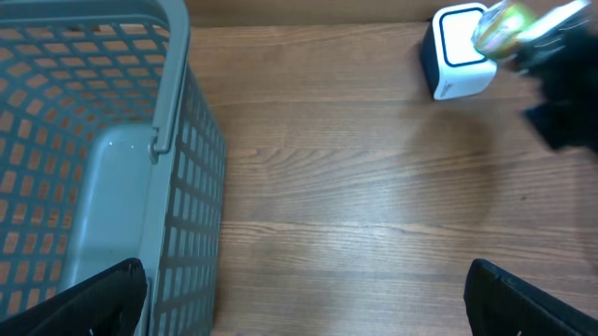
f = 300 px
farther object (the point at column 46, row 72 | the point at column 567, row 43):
The point at column 46, row 72
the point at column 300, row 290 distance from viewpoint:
45.2 cm
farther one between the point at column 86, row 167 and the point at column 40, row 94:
The point at column 86, row 167
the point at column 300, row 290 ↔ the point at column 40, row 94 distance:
44.4 cm
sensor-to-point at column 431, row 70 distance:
50.8 cm
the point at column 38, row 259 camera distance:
41.1 cm
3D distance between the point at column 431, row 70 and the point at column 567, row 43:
24.1 cm
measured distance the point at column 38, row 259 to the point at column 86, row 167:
15.8 cm
